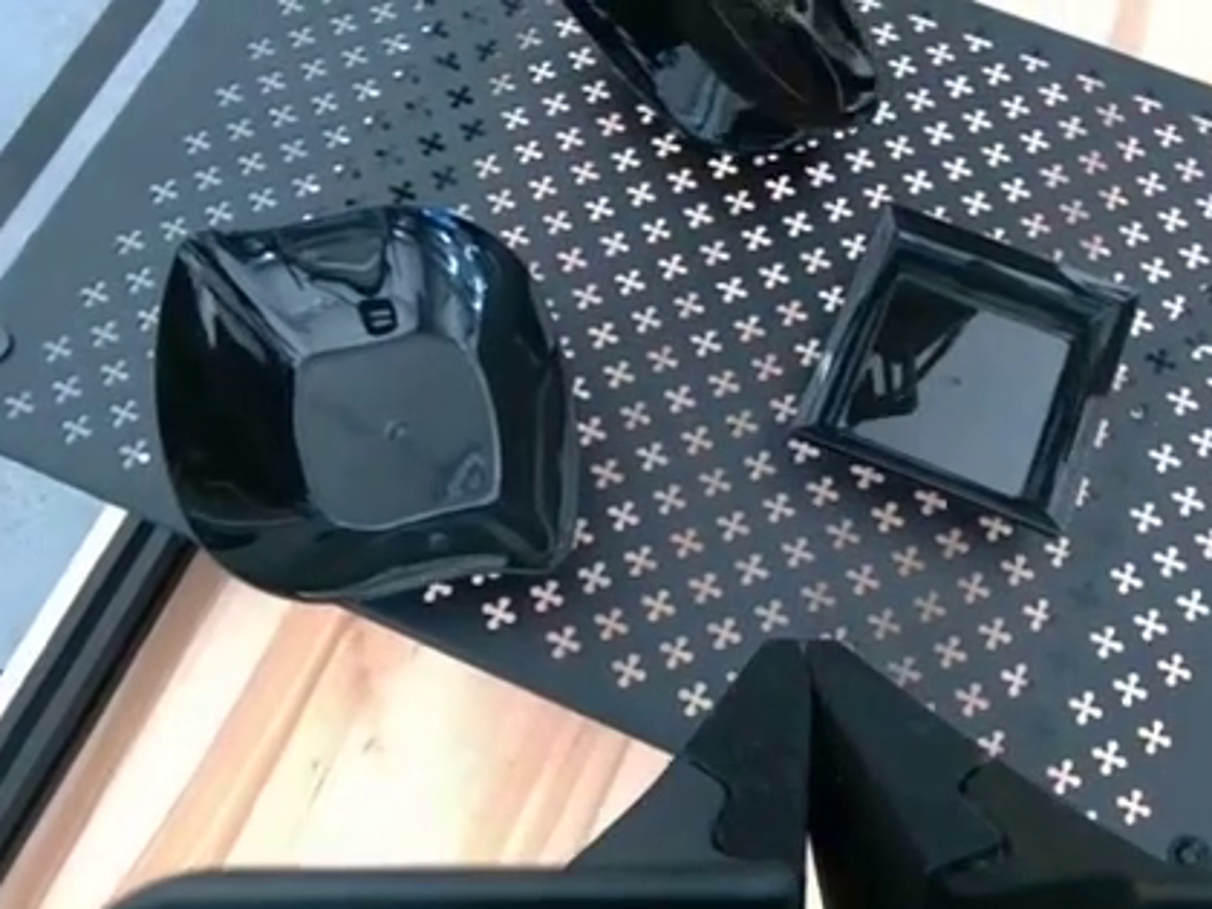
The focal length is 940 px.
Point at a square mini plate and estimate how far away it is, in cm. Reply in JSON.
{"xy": [962, 376], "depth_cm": 21.7}
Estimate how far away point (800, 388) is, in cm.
22.6
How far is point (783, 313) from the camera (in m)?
0.231
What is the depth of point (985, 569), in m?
0.215
